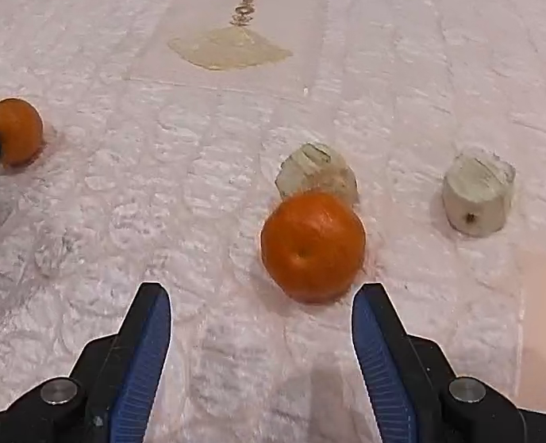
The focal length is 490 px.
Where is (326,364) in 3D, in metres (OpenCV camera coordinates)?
(0.017, 0.047, 0.154)

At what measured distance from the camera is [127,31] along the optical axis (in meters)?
0.29

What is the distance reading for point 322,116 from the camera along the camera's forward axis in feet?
0.73

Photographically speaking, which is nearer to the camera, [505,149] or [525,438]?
[525,438]

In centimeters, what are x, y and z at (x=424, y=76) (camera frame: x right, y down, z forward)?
(7.7, -7.2, 23.1)

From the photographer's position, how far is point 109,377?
0.278ft

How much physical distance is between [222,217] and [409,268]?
0.245 ft

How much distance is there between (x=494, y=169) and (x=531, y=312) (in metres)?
0.06

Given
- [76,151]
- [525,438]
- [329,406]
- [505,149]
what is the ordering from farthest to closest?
[76,151] > [505,149] > [329,406] > [525,438]

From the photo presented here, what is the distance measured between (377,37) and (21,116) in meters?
0.19

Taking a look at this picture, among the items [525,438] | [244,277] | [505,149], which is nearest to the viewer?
[525,438]

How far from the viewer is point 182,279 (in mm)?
178

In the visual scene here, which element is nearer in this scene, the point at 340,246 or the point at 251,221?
the point at 340,246

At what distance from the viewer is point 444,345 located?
0.15 metres

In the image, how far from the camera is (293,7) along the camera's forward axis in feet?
0.93

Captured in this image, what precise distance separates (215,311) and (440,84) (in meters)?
0.15

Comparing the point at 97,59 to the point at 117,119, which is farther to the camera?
the point at 97,59

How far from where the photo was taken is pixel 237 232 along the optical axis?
0.620 ft

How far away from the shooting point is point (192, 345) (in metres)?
0.16

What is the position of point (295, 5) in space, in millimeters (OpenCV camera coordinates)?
(15, -135, 284)

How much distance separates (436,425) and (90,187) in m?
0.18

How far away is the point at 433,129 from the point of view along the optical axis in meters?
0.21
